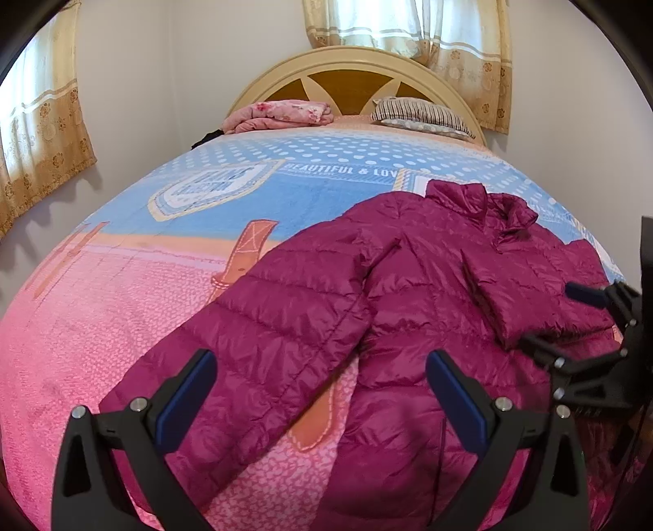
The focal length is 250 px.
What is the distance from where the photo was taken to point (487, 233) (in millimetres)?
336

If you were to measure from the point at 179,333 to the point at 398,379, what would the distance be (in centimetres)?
18.9

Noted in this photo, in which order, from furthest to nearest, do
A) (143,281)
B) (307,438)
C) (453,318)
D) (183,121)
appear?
(183,121)
(143,281)
(453,318)
(307,438)

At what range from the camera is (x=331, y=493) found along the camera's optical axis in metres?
0.103

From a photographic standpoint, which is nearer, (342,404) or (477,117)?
(342,404)

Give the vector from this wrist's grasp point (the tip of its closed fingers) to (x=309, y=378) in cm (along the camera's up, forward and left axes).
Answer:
(-3.5, 3.5, 0.8)

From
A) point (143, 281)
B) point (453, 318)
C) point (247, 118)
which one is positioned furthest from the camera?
point (247, 118)

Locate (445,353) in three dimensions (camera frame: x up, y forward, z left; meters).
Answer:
(-0.034, 0.100, -0.056)

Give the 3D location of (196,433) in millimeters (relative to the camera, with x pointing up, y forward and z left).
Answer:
(-109, 135, 88)

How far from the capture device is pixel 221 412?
149 mm

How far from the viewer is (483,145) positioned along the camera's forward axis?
50.00 inches

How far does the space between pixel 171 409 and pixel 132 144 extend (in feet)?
6.479

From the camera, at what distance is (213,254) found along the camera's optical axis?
30.7 centimetres

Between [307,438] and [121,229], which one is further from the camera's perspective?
[121,229]

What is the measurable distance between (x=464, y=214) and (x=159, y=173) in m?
0.886

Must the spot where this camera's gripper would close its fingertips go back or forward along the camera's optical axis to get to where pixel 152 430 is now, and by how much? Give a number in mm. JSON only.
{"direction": "back", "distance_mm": 76}

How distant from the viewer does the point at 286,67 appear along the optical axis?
1.195 metres

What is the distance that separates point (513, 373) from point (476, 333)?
2.01 inches

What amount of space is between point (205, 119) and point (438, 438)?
2.156 meters

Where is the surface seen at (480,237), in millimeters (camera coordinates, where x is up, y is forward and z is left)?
(60, 309, -233)

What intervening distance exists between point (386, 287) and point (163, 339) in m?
0.212

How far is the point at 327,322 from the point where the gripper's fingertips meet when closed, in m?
0.058

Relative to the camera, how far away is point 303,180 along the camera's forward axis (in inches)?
19.09

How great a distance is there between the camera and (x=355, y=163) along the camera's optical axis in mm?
584

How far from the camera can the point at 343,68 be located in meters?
1.161

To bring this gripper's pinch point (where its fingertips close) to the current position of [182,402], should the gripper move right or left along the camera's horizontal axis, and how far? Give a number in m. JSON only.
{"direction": "left", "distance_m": 0.050}

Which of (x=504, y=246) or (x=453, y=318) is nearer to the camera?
(x=453, y=318)
